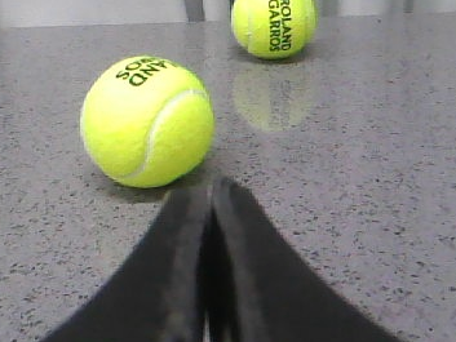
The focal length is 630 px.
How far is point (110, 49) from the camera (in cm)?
58.4
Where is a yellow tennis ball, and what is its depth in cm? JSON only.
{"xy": [147, 123], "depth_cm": 30.1}
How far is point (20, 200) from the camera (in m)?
0.331
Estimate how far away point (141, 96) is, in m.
0.305
